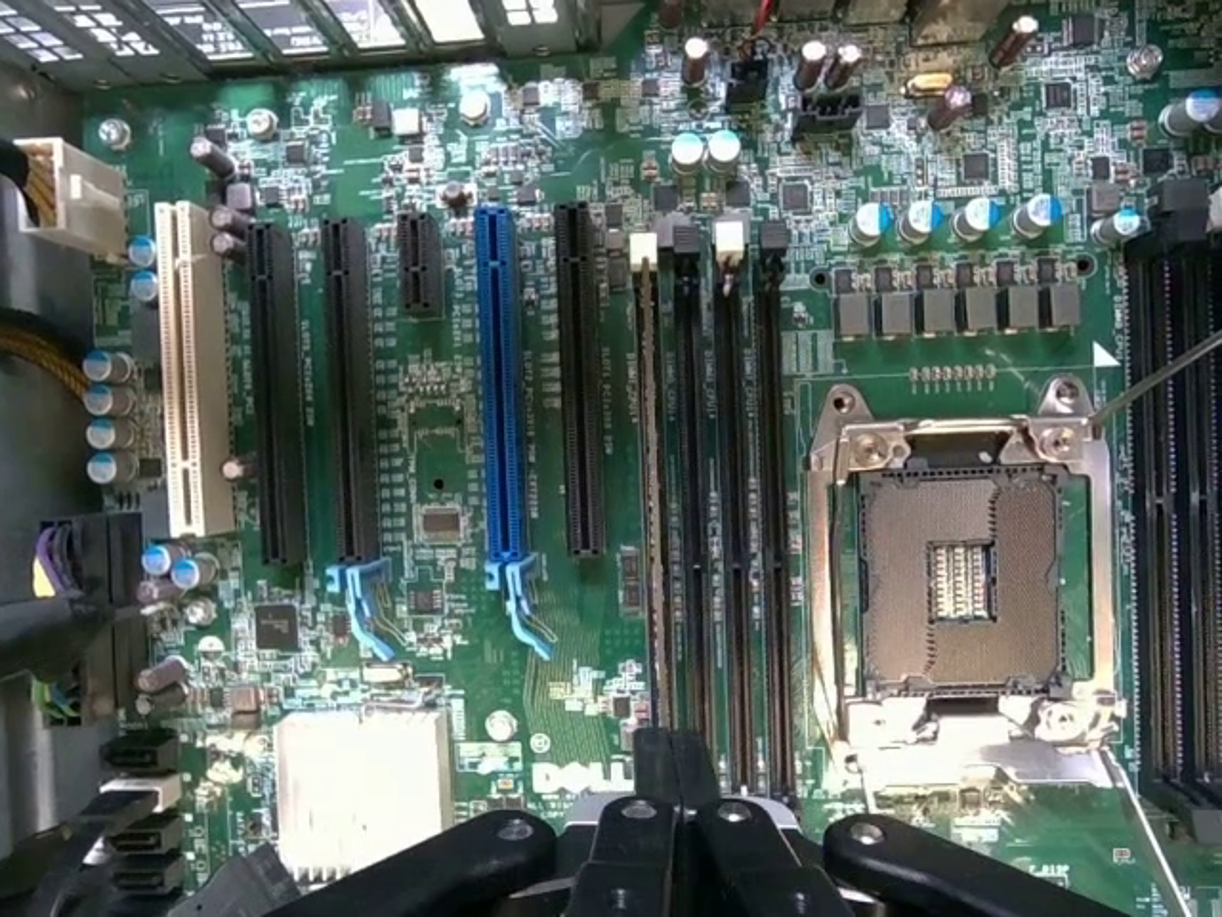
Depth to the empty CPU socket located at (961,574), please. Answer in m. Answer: 0.194 m.
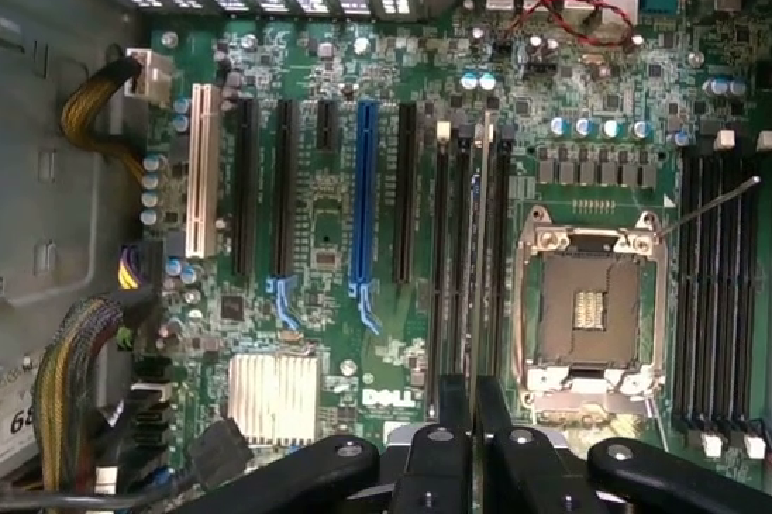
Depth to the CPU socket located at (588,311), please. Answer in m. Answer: 0.282 m.
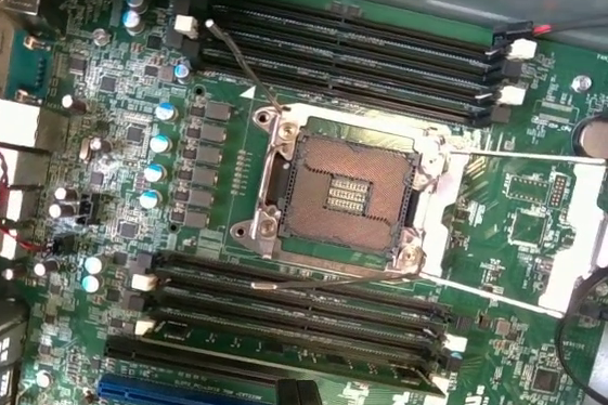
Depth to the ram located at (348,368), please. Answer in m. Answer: 0.196 m.
